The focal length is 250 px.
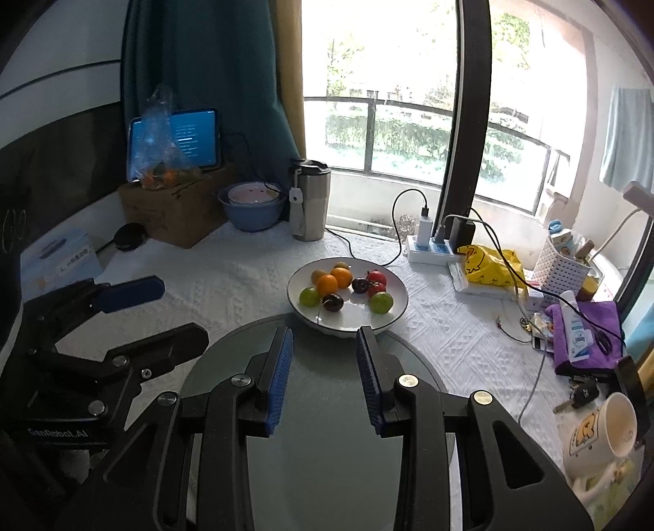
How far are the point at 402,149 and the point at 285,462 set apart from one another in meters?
1.978

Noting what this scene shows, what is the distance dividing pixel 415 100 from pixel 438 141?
1.429ft

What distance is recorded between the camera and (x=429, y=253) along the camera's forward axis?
0.467 meters

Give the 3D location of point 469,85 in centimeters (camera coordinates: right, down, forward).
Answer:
(30.4, -38.0, 35.6)

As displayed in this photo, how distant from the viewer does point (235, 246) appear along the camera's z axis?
0.508 m

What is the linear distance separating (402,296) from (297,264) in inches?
8.00

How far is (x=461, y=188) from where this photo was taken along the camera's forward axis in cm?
48.2

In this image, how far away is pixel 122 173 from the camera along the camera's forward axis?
0.472 metres

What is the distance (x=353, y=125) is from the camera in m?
1.737

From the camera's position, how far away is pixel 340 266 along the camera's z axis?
422mm

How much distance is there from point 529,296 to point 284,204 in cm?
55.0

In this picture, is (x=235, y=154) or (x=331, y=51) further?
(x=331, y=51)

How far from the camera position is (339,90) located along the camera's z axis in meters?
1.560

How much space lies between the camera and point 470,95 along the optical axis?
0.368m

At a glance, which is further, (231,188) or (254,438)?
(231,188)

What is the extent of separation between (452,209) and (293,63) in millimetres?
465

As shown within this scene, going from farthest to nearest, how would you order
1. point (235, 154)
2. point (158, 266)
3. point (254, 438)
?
1. point (235, 154)
2. point (158, 266)
3. point (254, 438)

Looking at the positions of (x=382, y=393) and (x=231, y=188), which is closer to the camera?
(x=382, y=393)

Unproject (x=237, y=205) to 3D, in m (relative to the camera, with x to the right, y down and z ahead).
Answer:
(-0.178, -0.128, 0.491)

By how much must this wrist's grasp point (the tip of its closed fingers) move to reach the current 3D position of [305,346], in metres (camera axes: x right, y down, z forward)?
(-0.025, 0.065, 0.183)

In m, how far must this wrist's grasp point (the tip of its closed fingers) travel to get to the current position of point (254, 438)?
0.172

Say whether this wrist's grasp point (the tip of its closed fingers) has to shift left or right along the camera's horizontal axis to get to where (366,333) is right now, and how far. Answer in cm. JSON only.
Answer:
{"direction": "right", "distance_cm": 1.8}

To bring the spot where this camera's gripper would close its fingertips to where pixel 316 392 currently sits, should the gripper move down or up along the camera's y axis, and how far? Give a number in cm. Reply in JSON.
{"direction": "down", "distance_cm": 10.4}

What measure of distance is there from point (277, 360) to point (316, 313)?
26.2 centimetres

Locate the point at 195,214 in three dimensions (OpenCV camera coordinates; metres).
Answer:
(-0.273, -0.113, 0.478)

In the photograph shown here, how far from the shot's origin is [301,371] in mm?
280

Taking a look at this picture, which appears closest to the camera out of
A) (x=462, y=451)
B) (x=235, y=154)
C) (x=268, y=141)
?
(x=462, y=451)
